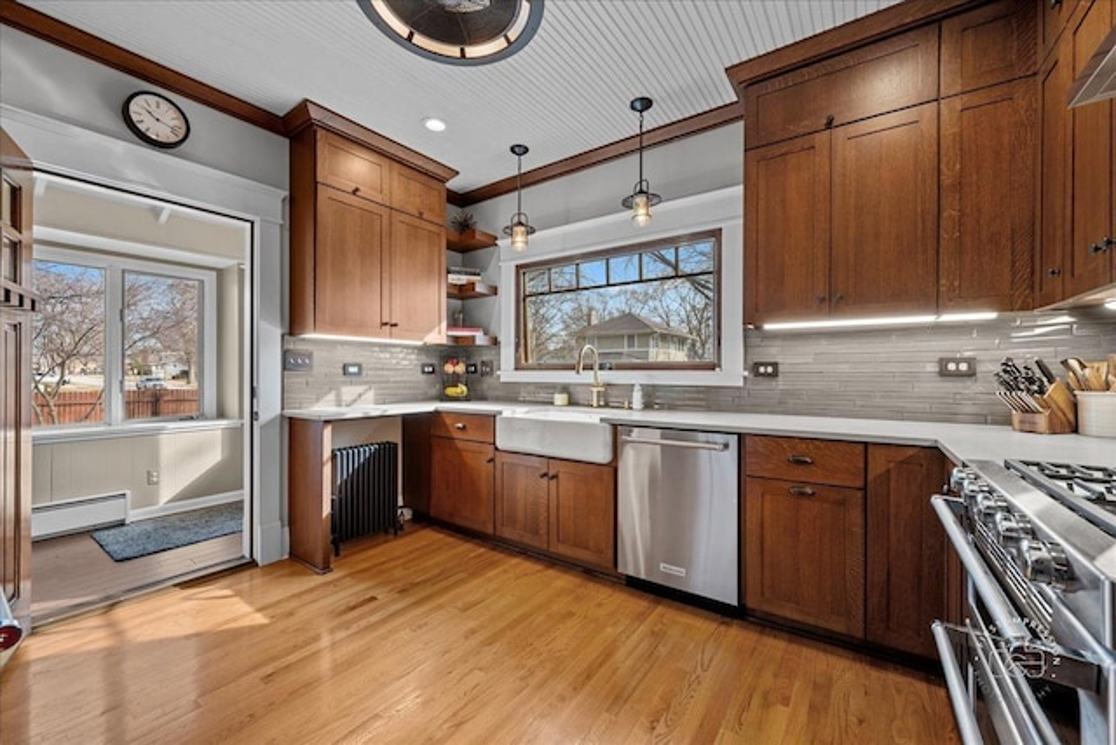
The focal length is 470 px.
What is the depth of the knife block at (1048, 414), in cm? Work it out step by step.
Opposite edges: (1011, 412), (1076, 411)
Physical size ≈ 24.9 cm
Size in the image = sqrt((1076 - 1011)^2 + (412 - 411)^2) = 65 px
Distance from the camera = focal length * physical size / size in the image = 470 * 24.9 / 65 = 180.0 cm
